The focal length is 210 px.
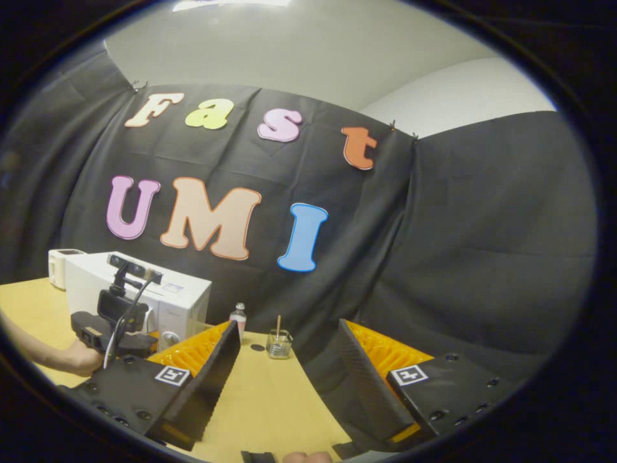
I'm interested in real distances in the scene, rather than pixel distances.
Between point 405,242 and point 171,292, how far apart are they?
2.985ft

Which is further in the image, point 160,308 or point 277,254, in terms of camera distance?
point 277,254

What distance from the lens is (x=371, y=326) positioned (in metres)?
0.812

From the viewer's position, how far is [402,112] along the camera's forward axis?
52.68 inches

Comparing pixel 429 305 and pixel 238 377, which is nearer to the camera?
pixel 238 377

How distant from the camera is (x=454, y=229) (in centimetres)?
64.8

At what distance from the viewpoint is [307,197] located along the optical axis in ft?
2.814

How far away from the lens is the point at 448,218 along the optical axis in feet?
2.253

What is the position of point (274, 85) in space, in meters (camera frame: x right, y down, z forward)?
(-0.336, -1.865, 1.724)

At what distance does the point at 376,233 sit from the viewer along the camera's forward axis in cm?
92.0

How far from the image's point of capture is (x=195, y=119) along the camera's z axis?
0.737m

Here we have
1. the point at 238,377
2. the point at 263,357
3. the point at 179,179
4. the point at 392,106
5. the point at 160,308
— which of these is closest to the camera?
the point at 160,308

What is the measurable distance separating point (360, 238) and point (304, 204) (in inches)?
11.57

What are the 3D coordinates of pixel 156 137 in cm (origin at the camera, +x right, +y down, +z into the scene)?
(-70.7, -51.6, 67.9)

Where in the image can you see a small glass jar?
[279,345]

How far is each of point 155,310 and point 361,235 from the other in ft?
2.682

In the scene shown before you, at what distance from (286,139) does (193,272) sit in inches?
30.41

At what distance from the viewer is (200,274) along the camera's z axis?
0.724 meters
